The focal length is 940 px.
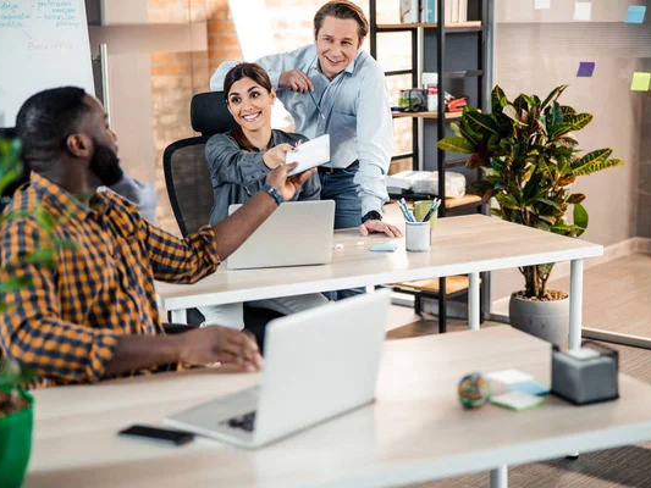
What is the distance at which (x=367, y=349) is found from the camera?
1.60 metres

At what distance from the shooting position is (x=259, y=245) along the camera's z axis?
2.82 meters

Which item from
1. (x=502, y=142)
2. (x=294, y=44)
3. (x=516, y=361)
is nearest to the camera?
(x=516, y=361)

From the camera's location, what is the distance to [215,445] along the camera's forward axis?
5.06 feet

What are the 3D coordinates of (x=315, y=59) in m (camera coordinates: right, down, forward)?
(-0.04, -0.76, 3.87)

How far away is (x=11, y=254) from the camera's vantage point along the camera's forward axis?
5.92 feet

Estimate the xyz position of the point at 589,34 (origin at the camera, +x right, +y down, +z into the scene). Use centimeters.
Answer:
(128, -102, 454)

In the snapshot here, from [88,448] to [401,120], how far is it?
3.85 metres

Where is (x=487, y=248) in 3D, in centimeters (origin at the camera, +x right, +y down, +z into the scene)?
(54, 1, 310)

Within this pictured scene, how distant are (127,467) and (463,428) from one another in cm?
57

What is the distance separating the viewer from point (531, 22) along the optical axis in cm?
469

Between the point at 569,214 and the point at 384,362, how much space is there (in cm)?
308

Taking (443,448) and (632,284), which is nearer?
(443,448)

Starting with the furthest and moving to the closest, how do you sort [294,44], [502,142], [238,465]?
[294,44], [502,142], [238,465]

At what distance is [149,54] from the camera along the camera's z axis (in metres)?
4.77

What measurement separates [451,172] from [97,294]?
311 cm

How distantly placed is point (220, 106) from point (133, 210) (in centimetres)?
130

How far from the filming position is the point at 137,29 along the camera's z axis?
15.5 ft

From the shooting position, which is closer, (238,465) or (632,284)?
(238,465)

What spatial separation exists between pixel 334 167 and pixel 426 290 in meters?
1.26

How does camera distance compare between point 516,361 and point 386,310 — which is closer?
point 386,310

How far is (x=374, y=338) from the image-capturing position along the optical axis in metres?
1.61

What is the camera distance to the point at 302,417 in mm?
1560
